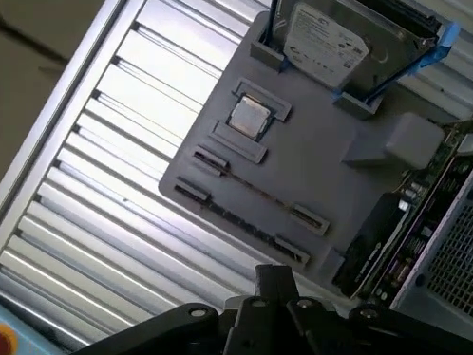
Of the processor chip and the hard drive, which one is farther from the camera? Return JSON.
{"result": "processor chip"}

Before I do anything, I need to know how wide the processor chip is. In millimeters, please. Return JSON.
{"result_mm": 35}

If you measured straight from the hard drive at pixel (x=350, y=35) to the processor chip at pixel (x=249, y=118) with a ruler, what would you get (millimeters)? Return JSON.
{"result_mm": 132}

